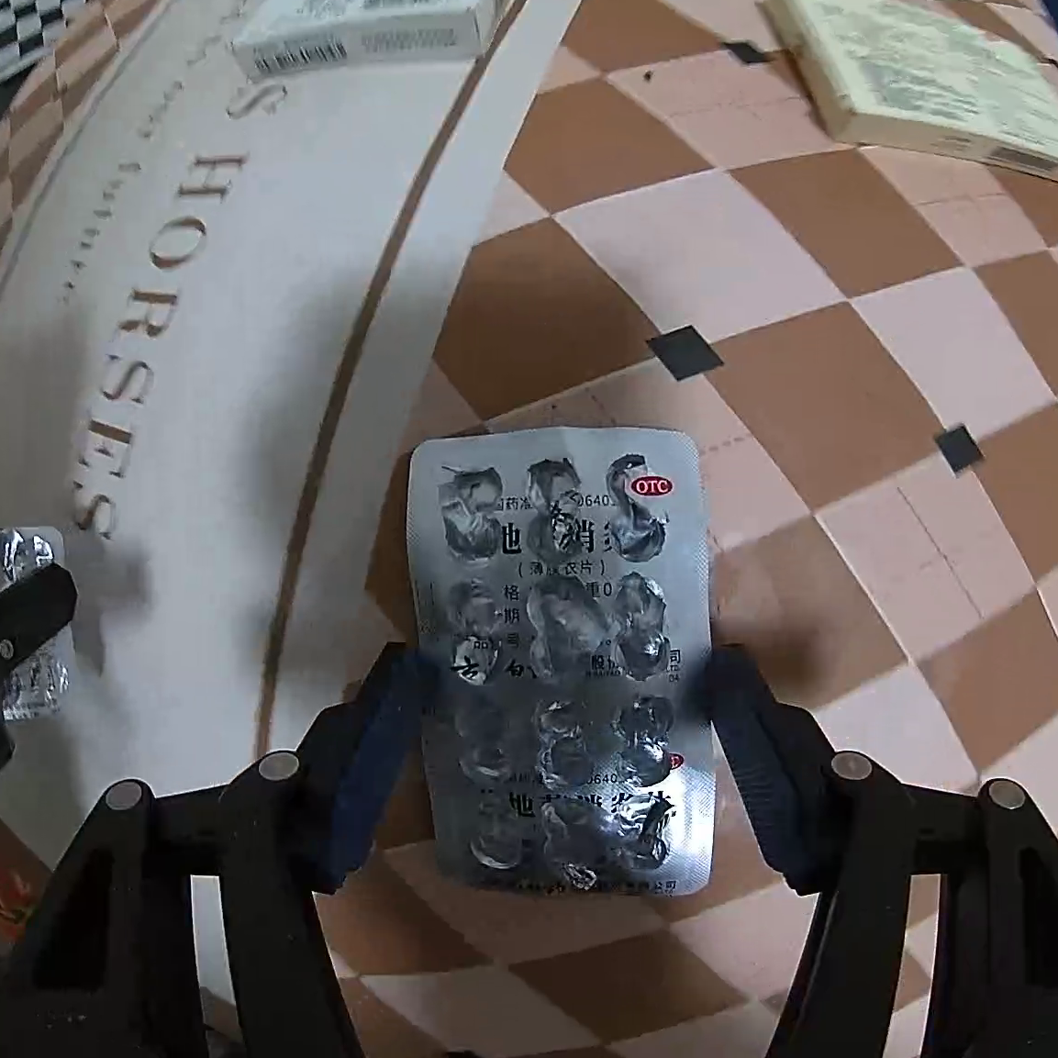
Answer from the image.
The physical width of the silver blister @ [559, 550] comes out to 0.054 meters.
